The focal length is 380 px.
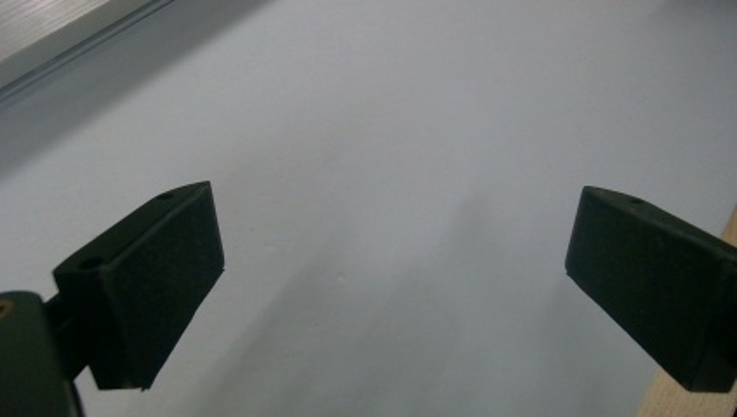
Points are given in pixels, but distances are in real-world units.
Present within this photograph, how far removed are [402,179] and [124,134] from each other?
0.392ft

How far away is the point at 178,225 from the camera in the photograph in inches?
3.01

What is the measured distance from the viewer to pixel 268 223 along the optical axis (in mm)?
139

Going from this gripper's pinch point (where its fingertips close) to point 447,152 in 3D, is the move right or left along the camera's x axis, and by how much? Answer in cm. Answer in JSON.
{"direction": "right", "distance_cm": 2.2}

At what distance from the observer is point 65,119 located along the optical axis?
164 millimetres

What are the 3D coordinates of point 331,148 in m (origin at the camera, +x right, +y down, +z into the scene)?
(-0.015, -0.025, 0.155)

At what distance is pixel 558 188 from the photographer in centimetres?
14.6

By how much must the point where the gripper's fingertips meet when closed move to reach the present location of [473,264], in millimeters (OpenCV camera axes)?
(27, 18, 19)

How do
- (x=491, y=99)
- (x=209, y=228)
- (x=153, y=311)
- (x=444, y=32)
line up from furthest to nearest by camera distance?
(x=444, y=32)
(x=491, y=99)
(x=209, y=228)
(x=153, y=311)

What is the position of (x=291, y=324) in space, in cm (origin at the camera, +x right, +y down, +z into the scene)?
(-2.5, 3.7, 12.2)

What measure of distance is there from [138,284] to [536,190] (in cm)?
13.3

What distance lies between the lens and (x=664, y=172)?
0.489 ft

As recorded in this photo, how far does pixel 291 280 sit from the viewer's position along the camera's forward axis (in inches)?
5.06

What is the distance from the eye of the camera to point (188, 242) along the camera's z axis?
80mm

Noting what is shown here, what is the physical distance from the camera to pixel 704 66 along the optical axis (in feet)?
0.585

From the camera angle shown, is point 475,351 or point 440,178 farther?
point 440,178

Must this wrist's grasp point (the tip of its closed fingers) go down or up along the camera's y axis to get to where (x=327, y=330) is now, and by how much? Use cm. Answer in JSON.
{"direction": "down", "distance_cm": 3.7}

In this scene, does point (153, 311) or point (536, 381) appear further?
point (536, 381)

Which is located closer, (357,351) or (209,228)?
(209,228)

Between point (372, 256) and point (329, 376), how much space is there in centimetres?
4.1

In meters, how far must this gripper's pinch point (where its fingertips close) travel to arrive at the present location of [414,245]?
0.026

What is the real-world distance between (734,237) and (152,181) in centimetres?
21.9

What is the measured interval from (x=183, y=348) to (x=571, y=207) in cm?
14.4

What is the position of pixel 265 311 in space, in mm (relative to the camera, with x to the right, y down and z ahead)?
(-34, 34, 123)

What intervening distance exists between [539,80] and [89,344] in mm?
186

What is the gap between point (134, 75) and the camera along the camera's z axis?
176 millimetres

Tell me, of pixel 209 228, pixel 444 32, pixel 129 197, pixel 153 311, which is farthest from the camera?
pixel 444 32
